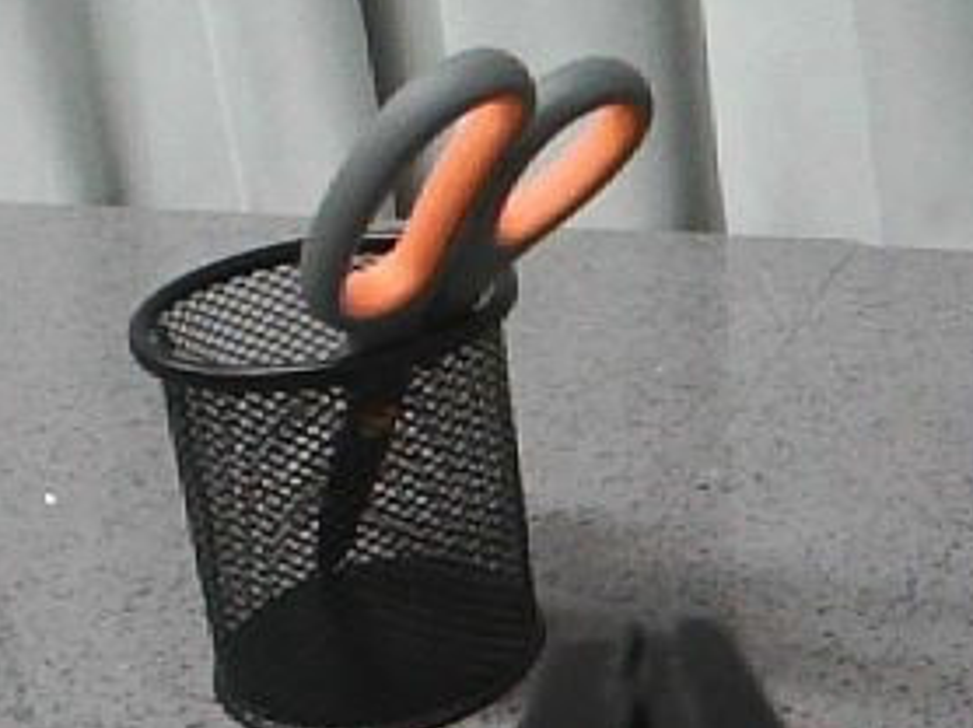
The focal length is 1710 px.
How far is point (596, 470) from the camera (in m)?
0.517
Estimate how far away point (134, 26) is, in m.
0.800
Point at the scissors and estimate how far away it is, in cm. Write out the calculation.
Pixel: (481, 208)
Endpoints: (321, 317), (578, 60)
Apparent size = sqrt((578 - 321)^2 + (317 - 60)^2) = 363 px
Physical size: about 7.4 cm
Depth = focal length * physical size / apparent size = 1710 * 7.4 / 363 = 34.9 cm
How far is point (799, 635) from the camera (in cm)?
42.4
